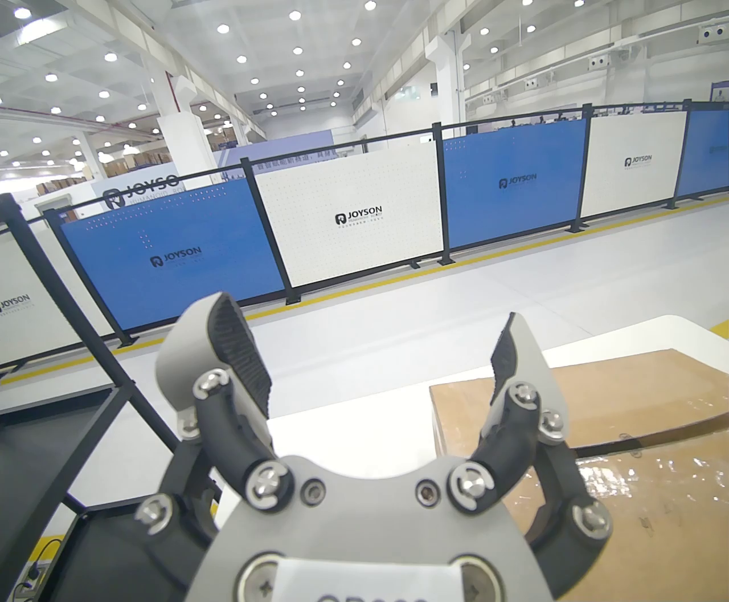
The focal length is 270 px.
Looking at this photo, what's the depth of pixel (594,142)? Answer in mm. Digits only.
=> 2346
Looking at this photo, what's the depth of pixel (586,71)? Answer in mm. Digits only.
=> 4101
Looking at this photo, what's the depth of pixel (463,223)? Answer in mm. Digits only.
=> 2509
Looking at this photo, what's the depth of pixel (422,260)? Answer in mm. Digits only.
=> 2687
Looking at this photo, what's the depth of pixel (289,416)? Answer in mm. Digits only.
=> 537
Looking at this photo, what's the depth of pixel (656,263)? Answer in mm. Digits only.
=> 1913
